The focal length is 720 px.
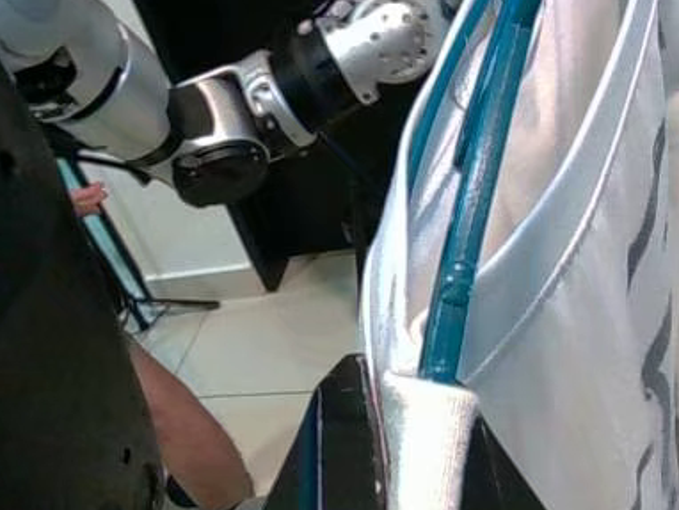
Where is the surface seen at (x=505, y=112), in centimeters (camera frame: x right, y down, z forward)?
(2.5, -2.2, 11.0)

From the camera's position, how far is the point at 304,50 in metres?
0.441

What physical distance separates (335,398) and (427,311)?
0.055 feet

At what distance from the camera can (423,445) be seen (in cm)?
7.6

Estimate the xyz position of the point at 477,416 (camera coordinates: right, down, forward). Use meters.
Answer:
(0.016, 0.019, 0.085)

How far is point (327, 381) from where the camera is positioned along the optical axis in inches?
3.54

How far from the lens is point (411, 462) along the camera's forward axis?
0.247ft

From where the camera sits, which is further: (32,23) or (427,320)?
(32,23)

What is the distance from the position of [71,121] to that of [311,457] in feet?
1.104

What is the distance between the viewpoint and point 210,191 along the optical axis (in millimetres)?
462

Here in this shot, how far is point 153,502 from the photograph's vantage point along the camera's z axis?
304 mm

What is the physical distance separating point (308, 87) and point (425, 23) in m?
0.079

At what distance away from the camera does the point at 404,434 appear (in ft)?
0.254

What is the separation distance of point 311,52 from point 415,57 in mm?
63

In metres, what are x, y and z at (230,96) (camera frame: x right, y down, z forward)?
(-0.069, -0.099, 0.451)

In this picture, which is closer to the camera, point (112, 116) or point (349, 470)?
point (349, 470)

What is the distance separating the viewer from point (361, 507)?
0.072 metres

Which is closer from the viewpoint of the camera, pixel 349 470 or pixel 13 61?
pixel 349 470

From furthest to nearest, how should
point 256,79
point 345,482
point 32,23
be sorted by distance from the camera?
point 256,79 → point 32,23 → point 345,482

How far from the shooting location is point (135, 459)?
28.5 cm

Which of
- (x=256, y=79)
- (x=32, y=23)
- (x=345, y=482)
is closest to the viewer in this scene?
(x=345, y=482)

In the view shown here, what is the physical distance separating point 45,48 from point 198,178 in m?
0.143

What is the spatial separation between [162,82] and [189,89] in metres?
0.026
